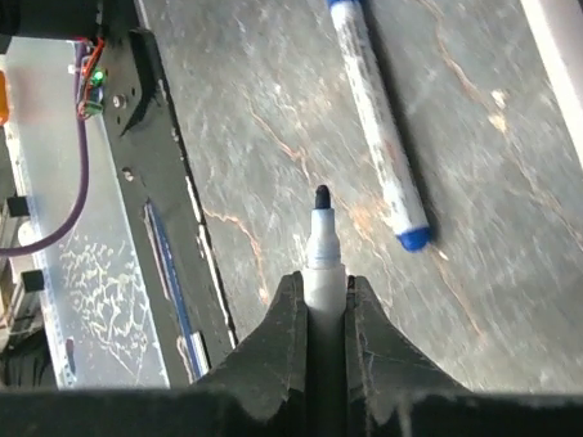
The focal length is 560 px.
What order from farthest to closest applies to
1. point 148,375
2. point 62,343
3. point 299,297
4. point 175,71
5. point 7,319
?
1. point 7,319
2. point 62,343
3. point 148,375
4. point 175,71
5. point 299,297

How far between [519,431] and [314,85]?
8.45 inches

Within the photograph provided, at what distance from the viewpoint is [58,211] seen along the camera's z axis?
2.117 feet

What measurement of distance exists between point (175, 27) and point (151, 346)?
24.0cm

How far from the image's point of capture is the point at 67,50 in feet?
1.756

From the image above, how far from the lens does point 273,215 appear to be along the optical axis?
10.84 inches

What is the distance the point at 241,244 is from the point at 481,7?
0.603 ft

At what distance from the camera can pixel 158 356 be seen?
429 mm

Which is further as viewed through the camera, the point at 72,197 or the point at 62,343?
the point at 62,343

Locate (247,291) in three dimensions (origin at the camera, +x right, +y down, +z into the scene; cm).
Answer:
(-2.3, 4.0, 30.7)

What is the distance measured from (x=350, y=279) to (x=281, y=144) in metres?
0.135

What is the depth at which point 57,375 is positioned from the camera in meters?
0.784

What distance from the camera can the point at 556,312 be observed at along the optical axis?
154 millimetres

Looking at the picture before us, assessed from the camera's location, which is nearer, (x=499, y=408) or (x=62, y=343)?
(x=499, y=408)

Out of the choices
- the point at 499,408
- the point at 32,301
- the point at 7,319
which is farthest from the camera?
the point at 7,319

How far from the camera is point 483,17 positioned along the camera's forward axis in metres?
0.162

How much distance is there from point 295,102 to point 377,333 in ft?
0.546

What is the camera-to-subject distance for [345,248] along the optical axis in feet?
0.757

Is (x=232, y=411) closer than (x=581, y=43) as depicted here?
Yes

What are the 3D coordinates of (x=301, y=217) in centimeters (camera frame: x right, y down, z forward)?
(0.5, 0.0, 25.4)

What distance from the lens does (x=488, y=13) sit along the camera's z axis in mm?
161

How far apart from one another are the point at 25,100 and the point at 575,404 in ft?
2.591

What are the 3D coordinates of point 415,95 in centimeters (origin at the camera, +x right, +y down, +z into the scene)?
(4.3, -4.2, 18.9)
